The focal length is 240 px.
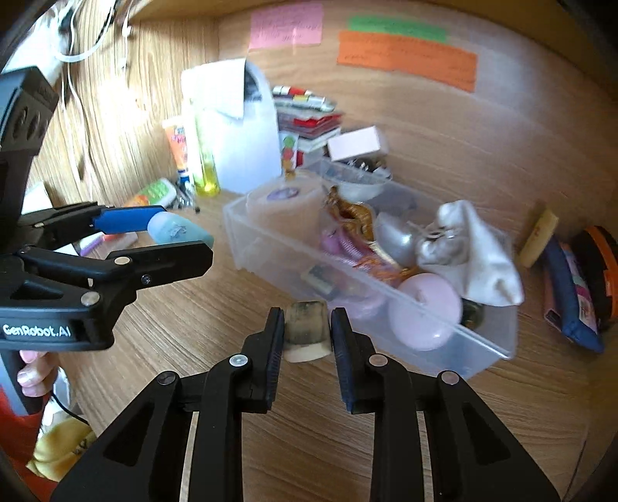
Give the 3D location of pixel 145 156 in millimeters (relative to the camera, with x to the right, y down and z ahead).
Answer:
(-279, -176, 319)

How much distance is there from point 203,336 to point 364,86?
1.272 feet

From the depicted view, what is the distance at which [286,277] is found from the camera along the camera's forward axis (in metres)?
0.207

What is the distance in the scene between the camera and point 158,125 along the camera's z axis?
312mm

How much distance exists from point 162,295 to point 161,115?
1.046 feet

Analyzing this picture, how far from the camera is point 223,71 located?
19.8cm

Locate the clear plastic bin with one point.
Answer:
[483, 344]

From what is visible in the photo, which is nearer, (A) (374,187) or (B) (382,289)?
(B) (382,289)

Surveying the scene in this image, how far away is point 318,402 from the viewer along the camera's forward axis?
0.154 metres

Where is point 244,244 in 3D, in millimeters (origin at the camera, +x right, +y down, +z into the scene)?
(-57, -12, 216)

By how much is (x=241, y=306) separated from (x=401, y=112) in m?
0.337

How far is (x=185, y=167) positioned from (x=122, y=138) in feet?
0.457

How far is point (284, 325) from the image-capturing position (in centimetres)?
11.1

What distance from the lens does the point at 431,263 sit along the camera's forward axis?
18.3 centimetres

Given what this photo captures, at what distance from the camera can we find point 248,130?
0.282 metres

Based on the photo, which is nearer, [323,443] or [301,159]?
[323,443]

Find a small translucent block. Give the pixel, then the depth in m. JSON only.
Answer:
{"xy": [307, 337], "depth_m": 0.105}

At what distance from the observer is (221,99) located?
232 mm

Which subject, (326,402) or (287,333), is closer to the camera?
(287,333)
